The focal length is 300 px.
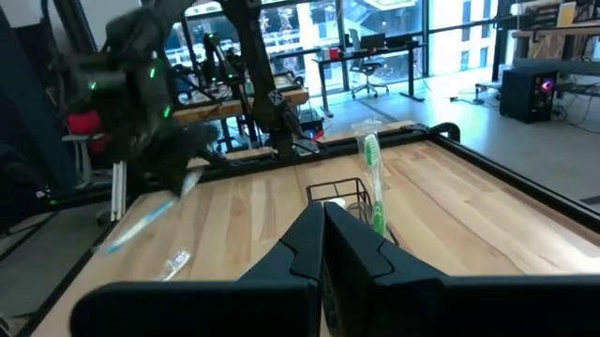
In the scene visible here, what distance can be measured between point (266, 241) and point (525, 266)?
0.338 m

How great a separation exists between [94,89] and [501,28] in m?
4.320

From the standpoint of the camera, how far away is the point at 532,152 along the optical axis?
230.6cm

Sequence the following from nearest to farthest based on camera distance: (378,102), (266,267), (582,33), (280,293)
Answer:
1. (280,293)
2. (266,267)
3. (582,33)
4. (378,102)

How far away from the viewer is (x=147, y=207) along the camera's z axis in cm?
64.7

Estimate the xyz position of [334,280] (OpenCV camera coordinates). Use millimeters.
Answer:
(10, 32, 86)

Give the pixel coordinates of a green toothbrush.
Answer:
(373, 178)

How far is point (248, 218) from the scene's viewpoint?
1.798ft

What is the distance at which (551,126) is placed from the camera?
267.2 cm

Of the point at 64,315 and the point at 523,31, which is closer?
the point at 64,315

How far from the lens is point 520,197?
1.559 ft

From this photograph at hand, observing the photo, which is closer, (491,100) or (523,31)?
(523,31)

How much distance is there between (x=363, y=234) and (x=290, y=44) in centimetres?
449.8

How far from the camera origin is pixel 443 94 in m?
4.011

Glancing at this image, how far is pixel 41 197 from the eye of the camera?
0.708 metres

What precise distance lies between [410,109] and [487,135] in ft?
3.565

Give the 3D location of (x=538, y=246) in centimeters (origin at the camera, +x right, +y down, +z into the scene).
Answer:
(30.1, 10.2, 37.9)

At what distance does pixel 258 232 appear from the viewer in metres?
0.503
